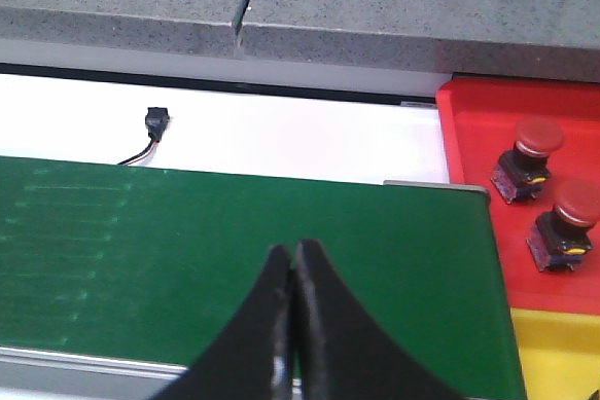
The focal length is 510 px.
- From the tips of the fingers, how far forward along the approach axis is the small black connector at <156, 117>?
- 39.4 cm
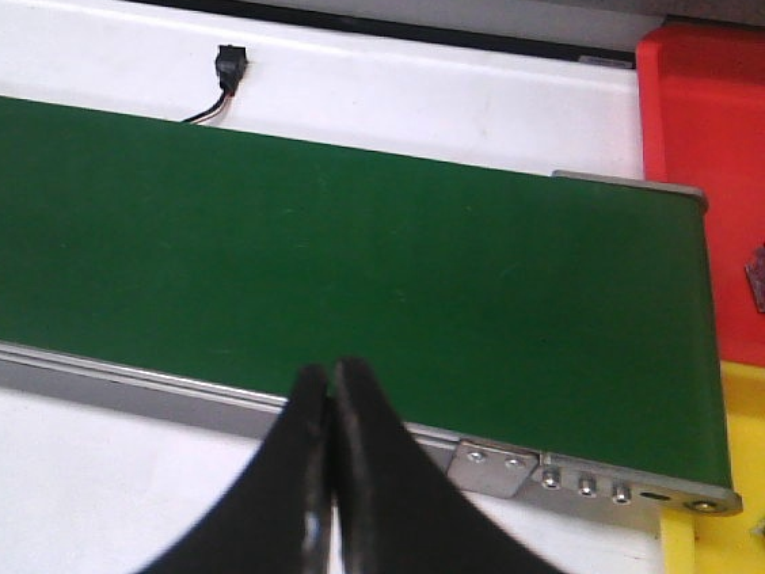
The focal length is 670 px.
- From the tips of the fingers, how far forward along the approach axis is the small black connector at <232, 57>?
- 41.3 cm
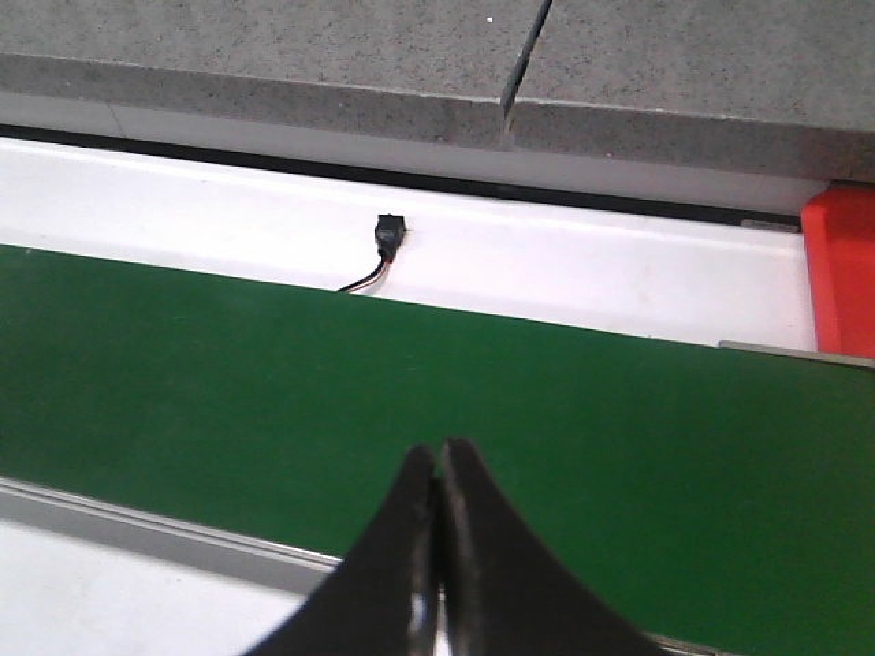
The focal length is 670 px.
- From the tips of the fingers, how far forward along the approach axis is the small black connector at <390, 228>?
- 39.5 cm
